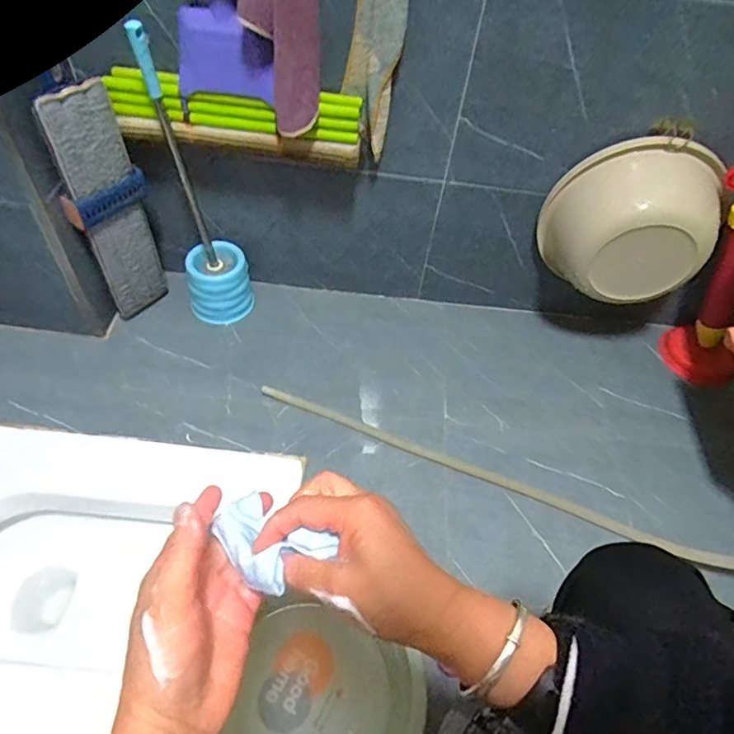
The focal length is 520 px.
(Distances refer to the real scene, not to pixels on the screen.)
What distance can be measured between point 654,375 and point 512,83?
616 mm

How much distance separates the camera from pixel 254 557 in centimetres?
32.6

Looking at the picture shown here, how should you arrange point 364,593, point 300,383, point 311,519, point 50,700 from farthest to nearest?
point 300,383, point 50,700, point 311,519, point 364,593

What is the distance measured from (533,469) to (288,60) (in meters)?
0.715

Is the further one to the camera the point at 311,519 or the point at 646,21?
the point at 646,21

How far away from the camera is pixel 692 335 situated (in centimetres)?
101.7

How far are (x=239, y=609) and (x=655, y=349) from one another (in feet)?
3.279

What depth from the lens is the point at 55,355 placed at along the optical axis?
3.058 ft

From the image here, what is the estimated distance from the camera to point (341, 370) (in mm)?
969

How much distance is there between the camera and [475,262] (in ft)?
3.357

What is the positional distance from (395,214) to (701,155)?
480mm

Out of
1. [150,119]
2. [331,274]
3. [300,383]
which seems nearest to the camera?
[150,119]

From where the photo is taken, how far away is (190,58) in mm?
713

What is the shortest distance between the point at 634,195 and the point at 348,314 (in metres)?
0.539

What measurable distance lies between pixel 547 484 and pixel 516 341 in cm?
31.3

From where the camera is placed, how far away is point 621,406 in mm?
975

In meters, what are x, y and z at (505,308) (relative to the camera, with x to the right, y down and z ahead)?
(0.290, -0.123, 1.087)

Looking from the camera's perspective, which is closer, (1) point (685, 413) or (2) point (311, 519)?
(2) point (311, 519)

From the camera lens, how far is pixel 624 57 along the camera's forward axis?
0.704m

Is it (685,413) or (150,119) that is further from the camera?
(685,413)

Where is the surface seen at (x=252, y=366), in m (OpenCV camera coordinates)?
(-0.210, -0.001, 0.959)

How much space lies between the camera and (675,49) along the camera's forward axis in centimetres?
69.8

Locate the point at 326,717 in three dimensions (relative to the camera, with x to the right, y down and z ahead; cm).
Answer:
(-5.1, 43.6, 64.9)
